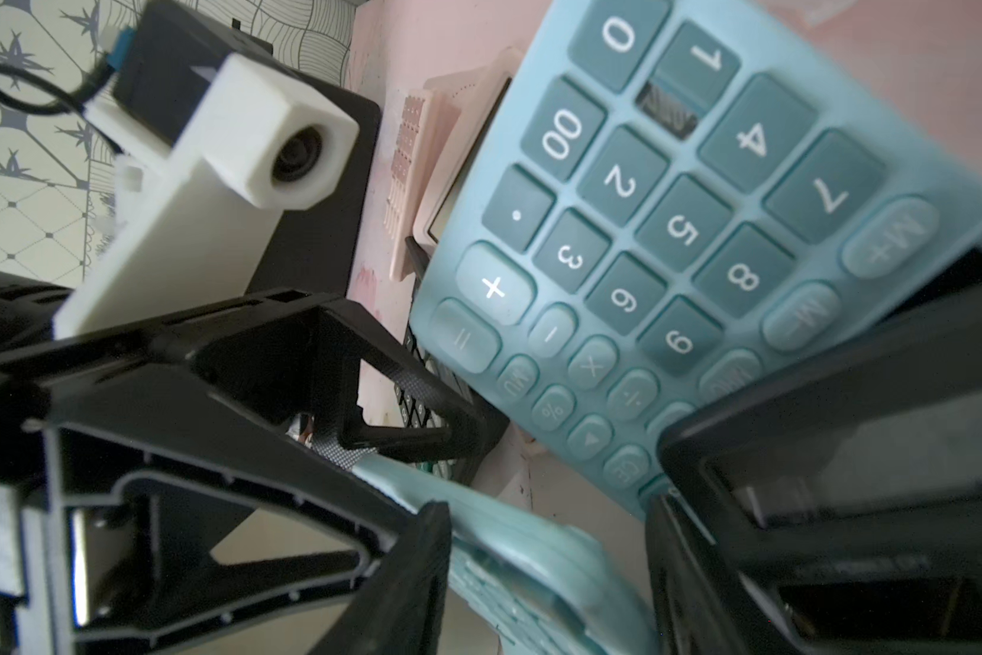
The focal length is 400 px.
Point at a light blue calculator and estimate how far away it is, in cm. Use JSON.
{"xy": [705, 209], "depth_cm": 8.7}
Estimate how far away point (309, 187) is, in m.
0.128
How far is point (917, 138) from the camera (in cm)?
7.3
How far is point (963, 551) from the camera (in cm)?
6.8
